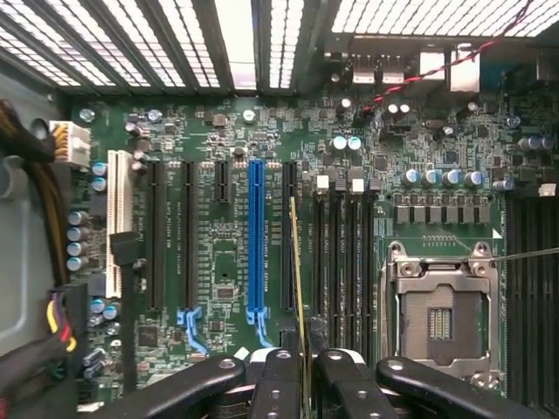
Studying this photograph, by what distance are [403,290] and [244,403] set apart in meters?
0.144

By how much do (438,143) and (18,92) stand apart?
0.798 ft

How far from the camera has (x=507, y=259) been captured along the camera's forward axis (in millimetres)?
201

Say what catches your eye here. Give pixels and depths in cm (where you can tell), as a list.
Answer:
- ram [297,263]
- open processor socket [442,305]: 21.4 cm
- motherboard [218,131]: 21.6 cm

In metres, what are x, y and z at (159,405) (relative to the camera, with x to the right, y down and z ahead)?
(-0.028, 0.045, 0.081)

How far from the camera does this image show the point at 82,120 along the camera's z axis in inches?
8.38

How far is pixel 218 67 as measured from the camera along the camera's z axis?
0.178 meters

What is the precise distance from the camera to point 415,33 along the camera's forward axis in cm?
18.0

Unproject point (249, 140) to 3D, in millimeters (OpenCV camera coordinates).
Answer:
(-18, -46, 216)

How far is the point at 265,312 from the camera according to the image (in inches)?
8.01

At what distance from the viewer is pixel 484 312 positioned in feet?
0.708

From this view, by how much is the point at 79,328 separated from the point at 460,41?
0.881 feet

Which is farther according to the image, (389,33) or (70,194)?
(70,194)

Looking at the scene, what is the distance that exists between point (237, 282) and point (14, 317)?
0.118 m

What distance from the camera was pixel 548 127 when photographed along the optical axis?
8.77 inches

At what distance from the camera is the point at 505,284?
21.9cm

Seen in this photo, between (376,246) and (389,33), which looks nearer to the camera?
(389,33)
